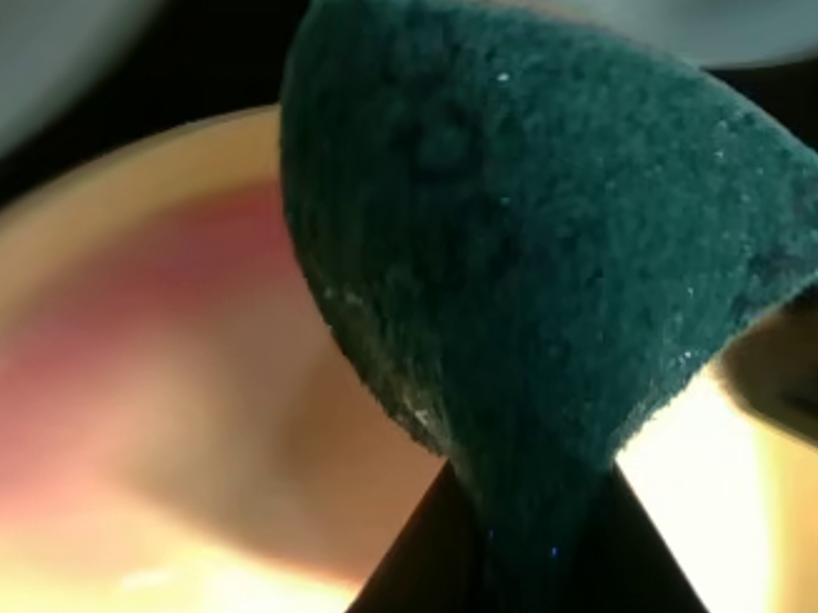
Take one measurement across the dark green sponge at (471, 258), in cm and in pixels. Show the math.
Actual span ≈ 4.9 cm
Edge pixels: (361, 377), (660, 54)
Apparent span = sqrt((660 - 361)^2 + (377 - 54)^2) = 440 px
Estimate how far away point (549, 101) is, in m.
0.080
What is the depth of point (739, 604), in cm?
18.8
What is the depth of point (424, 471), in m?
0.154
